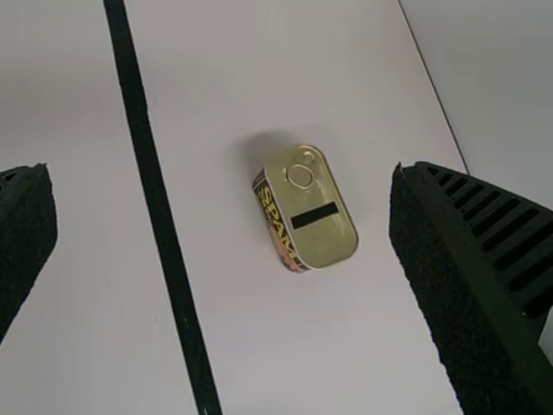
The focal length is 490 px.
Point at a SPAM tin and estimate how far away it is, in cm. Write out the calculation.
Pixel: (328, 240)
Endpoints: (277, 149), (327, 266)
Apparent size = sqrt((327 - 277)^2 + (266 - 149)^2) = 127 px
Real size ≈ 10.1 cm
Distance from the camera = focal length * real size / apparent size = 490 * 10.1 / 127 = 39.0 cm
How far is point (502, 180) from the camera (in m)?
0.470
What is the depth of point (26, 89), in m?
0.416
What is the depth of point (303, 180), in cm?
40.3
